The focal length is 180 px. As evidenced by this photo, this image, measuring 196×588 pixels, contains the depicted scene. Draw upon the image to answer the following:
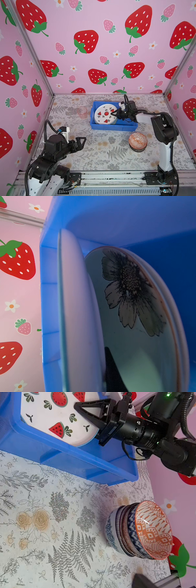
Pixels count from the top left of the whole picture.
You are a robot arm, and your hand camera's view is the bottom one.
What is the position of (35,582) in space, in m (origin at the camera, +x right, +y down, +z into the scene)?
(-0.109, 0.153, 0.302)

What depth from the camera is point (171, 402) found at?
15.43 inches

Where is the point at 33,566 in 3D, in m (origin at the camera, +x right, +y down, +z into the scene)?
(-0.115, 0.127, 0.304)

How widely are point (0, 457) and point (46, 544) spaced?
0.179 m

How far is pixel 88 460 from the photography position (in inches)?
13.72

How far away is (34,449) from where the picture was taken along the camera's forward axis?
29.7 centimetres

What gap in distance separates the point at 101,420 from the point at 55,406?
0.105 meters

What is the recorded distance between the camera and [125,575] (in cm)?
53.8

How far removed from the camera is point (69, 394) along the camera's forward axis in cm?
40.0

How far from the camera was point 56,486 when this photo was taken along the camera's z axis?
1.281 feet

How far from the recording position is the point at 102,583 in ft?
1.473

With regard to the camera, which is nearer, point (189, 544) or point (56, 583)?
point (56, 583)

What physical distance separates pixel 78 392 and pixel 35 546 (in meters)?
0.339

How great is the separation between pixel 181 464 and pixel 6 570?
378mm

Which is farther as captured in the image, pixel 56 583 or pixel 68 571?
pixel 68 571

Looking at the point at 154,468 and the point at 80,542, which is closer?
the point at 80,542

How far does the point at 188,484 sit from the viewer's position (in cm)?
84.9
